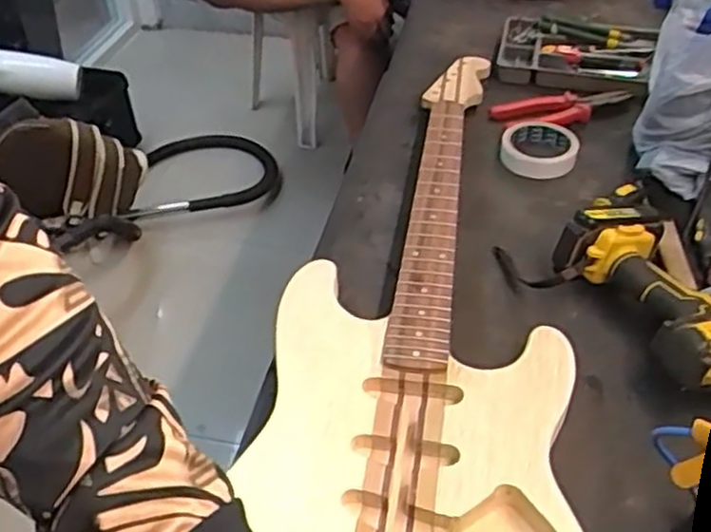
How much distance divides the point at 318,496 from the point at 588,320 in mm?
335

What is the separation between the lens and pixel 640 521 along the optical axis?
58.1 cm

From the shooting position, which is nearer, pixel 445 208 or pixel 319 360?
pixel 319 360

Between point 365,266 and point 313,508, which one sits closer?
point 313,508

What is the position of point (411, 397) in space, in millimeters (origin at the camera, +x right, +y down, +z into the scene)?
(48, 114, 645)

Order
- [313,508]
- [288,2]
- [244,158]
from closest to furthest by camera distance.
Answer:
[313,508] → [288,2] → [244,158]

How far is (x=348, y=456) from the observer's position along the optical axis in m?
0.60

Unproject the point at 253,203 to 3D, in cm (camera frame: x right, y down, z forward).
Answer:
(-28.6, -17.4, 208.6)

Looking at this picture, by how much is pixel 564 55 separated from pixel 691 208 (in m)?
0.35

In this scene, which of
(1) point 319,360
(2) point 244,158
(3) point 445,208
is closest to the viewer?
(1) point 319,360

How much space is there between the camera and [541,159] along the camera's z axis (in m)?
0.91

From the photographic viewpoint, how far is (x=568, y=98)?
1.02 m

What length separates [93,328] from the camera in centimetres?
33.8

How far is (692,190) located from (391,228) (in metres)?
0.36

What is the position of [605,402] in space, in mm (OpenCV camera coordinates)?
(222, 121, 662)

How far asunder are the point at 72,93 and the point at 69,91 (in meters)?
0.02

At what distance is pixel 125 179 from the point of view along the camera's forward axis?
1959mm

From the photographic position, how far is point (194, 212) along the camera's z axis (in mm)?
2008

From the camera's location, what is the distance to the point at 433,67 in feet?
3.52

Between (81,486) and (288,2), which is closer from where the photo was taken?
(81,486)

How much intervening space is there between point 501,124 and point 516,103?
0.175 ft

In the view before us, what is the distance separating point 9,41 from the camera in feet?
6.95

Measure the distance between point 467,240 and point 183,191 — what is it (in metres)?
1.42
